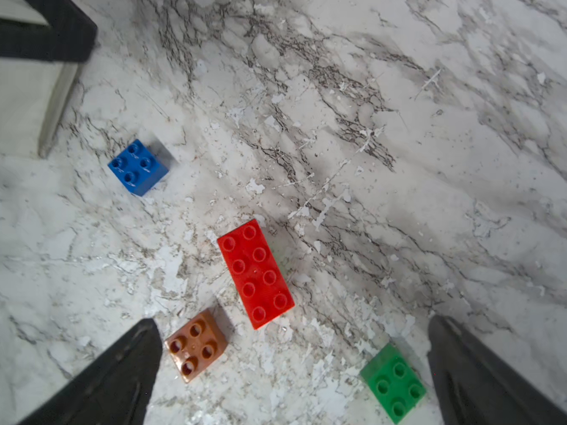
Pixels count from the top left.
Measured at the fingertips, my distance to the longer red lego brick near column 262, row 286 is 104 millimeters.
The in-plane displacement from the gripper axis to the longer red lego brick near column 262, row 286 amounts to 19 millimeters to the left and 64 millimeters down.
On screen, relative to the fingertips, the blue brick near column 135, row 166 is higher.
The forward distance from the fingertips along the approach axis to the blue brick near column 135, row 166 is 148 millimeters.
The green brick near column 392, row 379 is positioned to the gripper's right.
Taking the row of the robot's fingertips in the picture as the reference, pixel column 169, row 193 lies above it.
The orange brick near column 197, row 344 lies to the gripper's left.
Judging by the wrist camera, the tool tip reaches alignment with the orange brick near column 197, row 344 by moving down.
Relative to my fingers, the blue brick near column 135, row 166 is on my left.
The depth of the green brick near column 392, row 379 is 201 millimeters.
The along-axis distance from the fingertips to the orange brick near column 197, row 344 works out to 68 millimeters.
